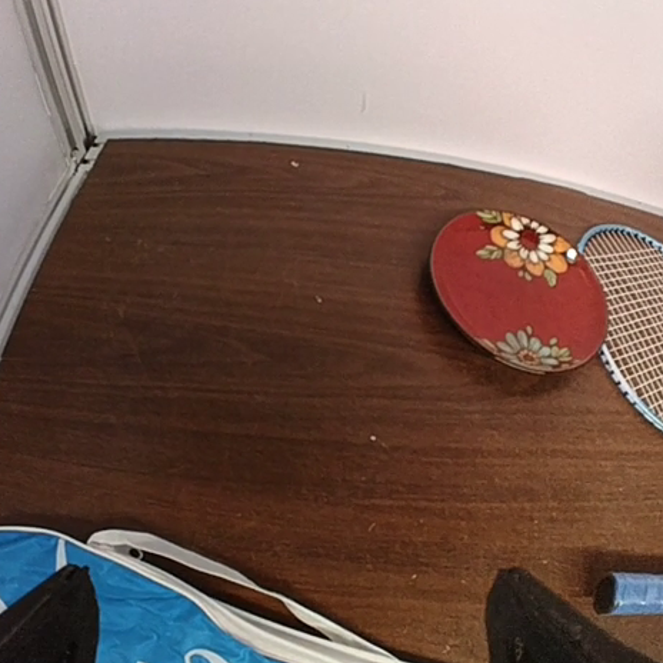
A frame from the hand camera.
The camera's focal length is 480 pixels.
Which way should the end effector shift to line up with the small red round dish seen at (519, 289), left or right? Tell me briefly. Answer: My answer: right.
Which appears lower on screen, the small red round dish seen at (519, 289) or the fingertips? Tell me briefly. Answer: In the image, the fingertips appear lower than the small red round dish seen at (519, 289).
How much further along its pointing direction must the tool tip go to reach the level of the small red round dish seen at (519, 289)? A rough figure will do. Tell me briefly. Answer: That'd be 0.28 metres.
